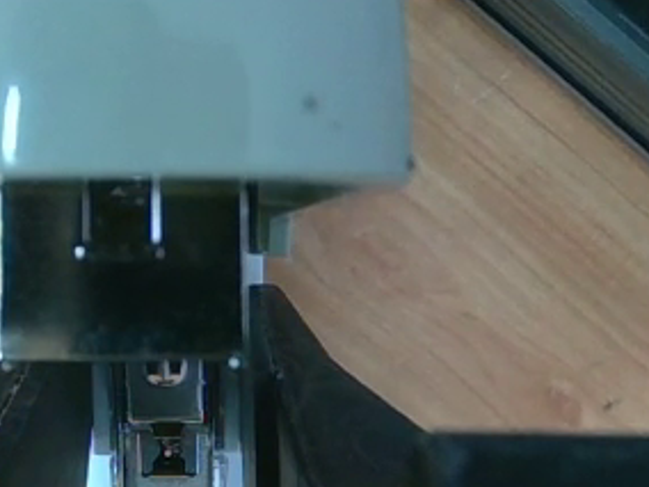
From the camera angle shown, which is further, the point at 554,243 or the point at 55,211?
the point at 554,243

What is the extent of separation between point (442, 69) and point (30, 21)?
0.106 metres

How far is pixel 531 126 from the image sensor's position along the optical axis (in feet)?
0.592

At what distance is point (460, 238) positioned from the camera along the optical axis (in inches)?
7.19

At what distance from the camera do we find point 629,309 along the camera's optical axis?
7.46 inches

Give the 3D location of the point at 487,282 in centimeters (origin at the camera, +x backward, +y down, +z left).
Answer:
(-18.5, 0.7, -2.9)

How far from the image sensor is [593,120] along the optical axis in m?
0.182

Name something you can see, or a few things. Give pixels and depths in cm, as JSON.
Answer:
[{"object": "stapler", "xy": [113, 17], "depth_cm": 8.2}]

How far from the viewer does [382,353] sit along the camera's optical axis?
7.28 inches

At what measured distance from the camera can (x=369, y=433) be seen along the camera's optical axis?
88mm

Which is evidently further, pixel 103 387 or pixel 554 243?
pixel 554 243

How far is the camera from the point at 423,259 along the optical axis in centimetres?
18.2

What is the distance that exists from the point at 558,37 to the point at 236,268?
6.5 centimetres

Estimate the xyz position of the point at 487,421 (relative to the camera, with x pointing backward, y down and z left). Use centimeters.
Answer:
(-19.0, 3.3, -3.0)

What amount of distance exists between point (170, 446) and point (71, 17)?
0.065 m

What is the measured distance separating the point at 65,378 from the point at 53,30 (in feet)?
0.146

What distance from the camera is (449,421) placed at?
189mm

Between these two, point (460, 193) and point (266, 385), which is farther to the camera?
point (460, 193)
